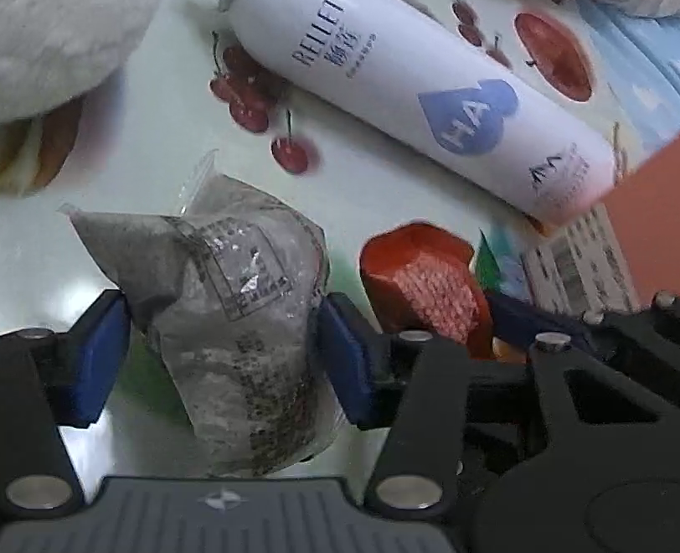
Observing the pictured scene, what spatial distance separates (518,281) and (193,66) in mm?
195

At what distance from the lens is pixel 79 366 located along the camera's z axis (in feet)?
0.325

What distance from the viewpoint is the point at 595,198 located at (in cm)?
30.9

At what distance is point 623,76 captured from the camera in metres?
0.526

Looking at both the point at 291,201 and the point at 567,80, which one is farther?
the point at 567,80

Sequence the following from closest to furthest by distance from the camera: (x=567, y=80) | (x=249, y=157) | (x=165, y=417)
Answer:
(x=165, y=417) → (x=249, y=157) → (x=567, y=80)

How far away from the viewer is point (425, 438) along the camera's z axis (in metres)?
0.079

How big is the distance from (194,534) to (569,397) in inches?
2.21

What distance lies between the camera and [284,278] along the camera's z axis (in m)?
0.143

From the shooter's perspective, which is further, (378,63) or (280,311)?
(378,63)

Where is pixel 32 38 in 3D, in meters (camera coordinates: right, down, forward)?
(-0.081, -0.061, 0.142)

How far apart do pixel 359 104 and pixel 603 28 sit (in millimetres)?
397

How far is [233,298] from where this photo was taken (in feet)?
0.446

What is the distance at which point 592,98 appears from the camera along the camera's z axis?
1.507ft

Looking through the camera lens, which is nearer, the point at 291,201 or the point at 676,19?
the point at 291,201

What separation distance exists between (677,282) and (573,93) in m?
0.240

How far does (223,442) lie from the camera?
145mm

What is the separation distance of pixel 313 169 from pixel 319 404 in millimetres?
140

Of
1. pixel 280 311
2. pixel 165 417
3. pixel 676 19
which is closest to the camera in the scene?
pixel 280 311

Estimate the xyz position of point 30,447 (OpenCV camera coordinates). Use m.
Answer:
(-0.036, 0.022, 0.068)

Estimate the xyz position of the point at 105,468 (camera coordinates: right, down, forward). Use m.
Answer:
(-0.069, 0.062, 0.178)

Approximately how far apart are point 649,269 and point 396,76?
0.146 meters

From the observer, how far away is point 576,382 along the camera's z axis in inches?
3.80
